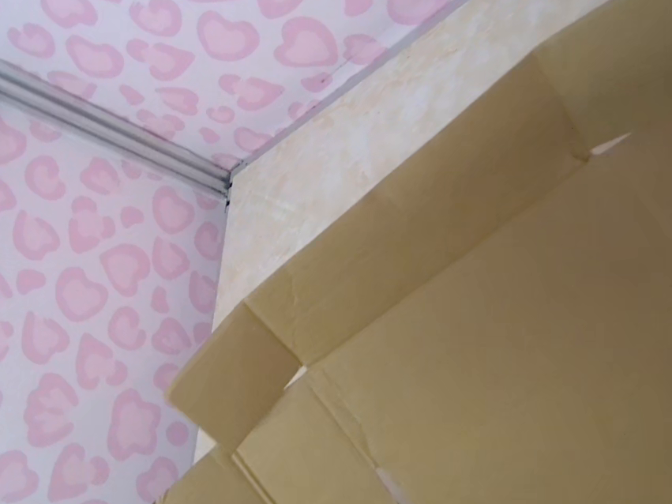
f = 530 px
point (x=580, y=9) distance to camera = 43.1 centimeters
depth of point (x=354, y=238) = 21.9 centimeters
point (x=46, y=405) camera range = 61.4 centimeters
